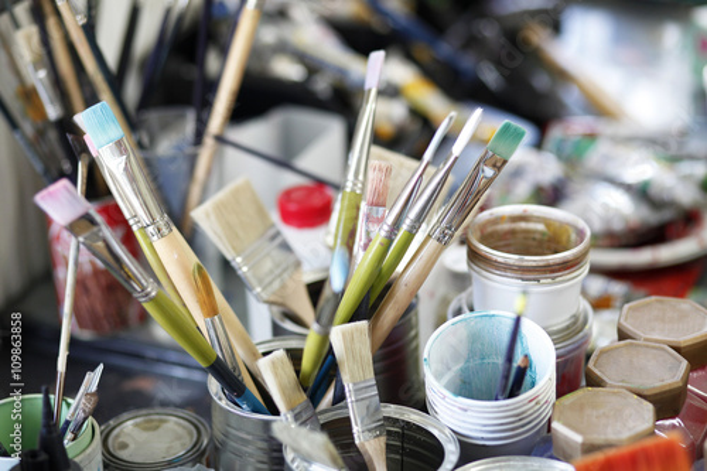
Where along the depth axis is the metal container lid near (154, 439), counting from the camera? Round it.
92 centimetres
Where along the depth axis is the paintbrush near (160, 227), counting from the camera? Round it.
82 centimetres
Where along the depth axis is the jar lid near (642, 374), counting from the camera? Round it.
85 centimetres
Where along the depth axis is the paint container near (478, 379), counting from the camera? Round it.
87 centimetres
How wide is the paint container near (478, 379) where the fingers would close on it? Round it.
9 centimetres
